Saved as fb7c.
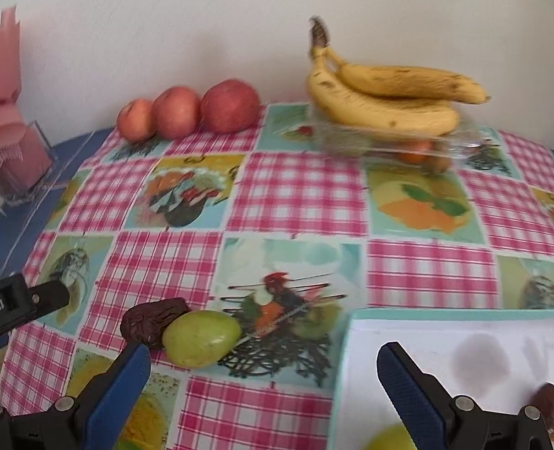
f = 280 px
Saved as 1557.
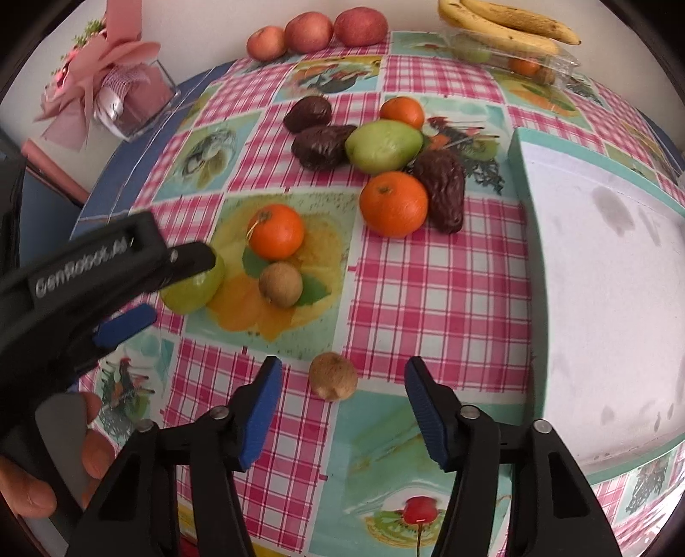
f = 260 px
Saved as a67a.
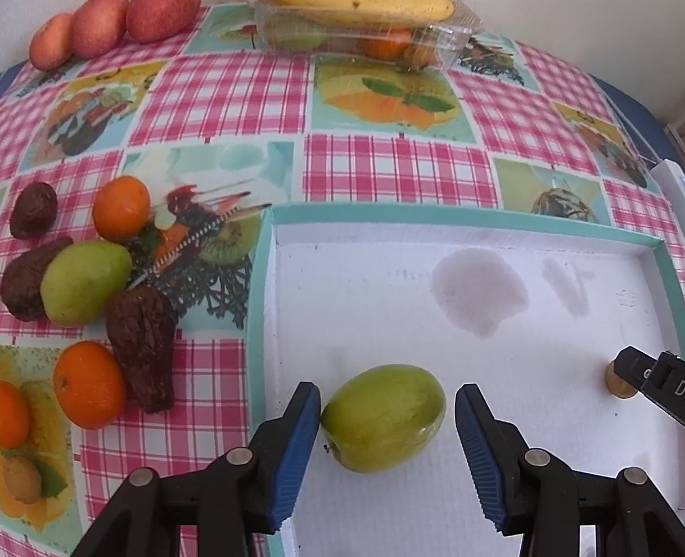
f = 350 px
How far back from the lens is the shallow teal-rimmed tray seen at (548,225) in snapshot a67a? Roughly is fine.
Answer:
The depth is 7 in.
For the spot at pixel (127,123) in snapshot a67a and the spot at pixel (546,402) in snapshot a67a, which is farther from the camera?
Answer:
the spot at pixel (127,123) in snapshot a67a
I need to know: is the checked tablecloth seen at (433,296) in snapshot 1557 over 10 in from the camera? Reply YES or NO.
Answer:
NO
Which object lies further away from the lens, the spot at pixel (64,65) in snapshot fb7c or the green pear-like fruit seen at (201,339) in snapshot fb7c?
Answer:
The spot at pixel (64,65) in snapshot fb7c is more distant.
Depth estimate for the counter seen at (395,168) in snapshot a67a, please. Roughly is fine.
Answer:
8 in from the camera.
